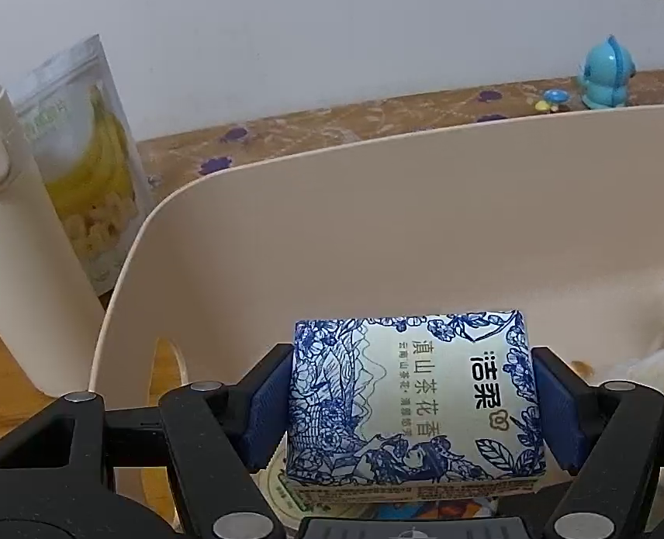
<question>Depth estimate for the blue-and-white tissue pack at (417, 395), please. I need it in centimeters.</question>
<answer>13.0 centimeters.</answer>
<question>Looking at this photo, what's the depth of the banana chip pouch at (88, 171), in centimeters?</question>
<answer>34.7 centimeters.</answer>
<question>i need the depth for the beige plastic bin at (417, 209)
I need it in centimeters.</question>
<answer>26.3 centimeters.</answer>
